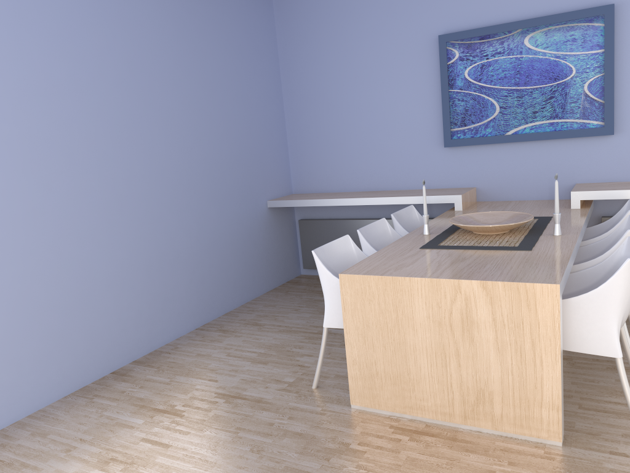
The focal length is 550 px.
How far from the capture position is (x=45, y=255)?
3180 mm

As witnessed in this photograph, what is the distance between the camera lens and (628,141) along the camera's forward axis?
3.99m

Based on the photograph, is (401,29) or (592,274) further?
(401,29)

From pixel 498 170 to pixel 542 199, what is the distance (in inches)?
16.2

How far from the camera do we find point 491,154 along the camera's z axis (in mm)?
4477

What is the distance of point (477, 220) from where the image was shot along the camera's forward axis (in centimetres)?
350

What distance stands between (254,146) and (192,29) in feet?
3.73

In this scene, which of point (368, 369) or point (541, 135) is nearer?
point (368, 369)

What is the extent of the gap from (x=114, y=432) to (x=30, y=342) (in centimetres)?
77

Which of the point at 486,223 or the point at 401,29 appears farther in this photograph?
the point at 401,29

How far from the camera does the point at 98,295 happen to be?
350 cm

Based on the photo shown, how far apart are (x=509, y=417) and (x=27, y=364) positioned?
258cm

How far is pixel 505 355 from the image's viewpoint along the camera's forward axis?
93.1 inches

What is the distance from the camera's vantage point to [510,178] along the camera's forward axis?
4.44 meters

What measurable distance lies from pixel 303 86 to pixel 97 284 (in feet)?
9.03

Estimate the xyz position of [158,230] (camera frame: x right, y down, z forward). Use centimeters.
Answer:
(-113, -5, 394)

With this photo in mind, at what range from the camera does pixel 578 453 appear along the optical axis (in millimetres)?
2268

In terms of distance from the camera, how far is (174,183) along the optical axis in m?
4.08

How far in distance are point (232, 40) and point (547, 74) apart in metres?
2.55

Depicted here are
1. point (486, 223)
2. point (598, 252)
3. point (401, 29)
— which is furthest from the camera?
point (401, 29)

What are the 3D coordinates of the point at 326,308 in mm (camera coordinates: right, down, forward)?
(62, 393, 2967)

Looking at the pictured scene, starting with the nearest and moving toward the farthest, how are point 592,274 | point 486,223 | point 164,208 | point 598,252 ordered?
point 592,274, point 598,252, point 486,223, point 164,208

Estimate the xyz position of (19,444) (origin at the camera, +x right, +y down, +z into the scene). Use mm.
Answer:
(-1508, 1062, 2782)
